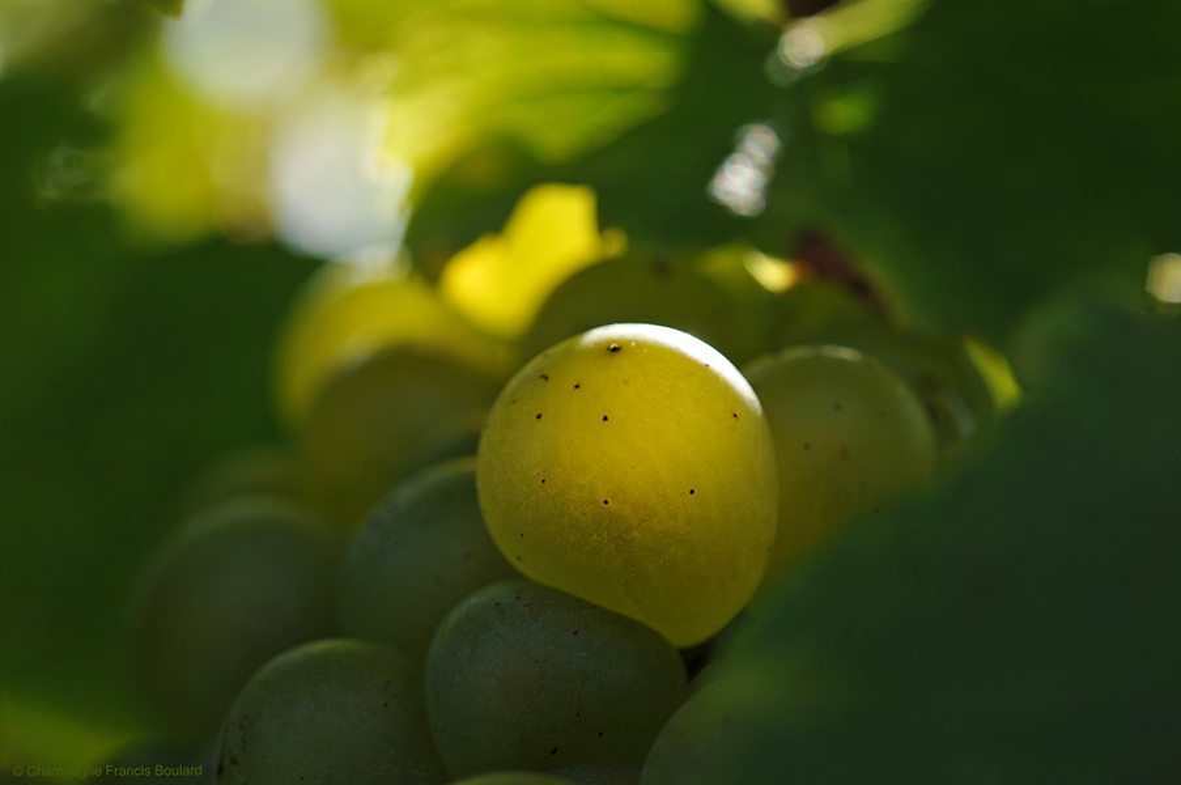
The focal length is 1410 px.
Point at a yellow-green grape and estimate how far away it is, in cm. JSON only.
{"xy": [633, 476], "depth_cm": 6.0}
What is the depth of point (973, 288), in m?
0.080
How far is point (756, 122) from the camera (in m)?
0.090
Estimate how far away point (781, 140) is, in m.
0.088
